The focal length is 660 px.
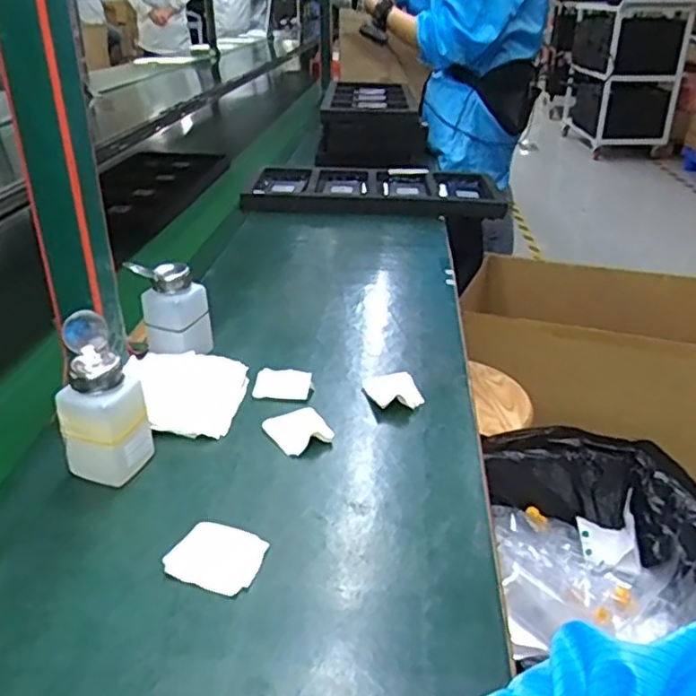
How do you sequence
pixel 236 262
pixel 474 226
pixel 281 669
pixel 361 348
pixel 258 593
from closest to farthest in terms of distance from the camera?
pixel 281 669 < pixel 258 593 < pixel 361 348 < pixel 236 262 < pixel 474 226

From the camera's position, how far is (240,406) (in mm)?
631

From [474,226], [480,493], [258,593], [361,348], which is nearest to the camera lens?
[258,593]

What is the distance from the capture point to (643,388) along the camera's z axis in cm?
129.9

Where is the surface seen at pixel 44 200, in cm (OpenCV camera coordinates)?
(-24.8, -12.0, 54.0)

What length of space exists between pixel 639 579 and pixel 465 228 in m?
0.920

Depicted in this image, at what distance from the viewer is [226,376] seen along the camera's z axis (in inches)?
25.89

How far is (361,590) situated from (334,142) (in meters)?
1.151

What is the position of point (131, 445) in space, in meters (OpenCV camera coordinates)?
(-0.173, 0.078, 0.529)

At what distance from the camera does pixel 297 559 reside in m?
0.467

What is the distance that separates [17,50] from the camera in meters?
0.483

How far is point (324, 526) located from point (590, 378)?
97.7cm

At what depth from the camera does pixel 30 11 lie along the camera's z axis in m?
0.471

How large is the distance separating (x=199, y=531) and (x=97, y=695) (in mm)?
126

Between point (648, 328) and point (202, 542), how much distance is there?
1374 millimetres

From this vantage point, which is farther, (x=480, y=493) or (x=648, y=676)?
(x=480, y=493)

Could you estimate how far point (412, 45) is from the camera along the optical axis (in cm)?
139.4

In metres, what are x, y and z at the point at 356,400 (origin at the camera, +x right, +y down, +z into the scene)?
(0.008, 0.051, 0.645)

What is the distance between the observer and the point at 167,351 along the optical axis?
2.262 feet

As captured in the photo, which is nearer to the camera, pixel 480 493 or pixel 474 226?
pixel 480 493

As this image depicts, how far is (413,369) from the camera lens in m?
0.705

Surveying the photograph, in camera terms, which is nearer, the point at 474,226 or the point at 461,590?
the point at 461,590

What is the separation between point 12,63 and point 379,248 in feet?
1.977
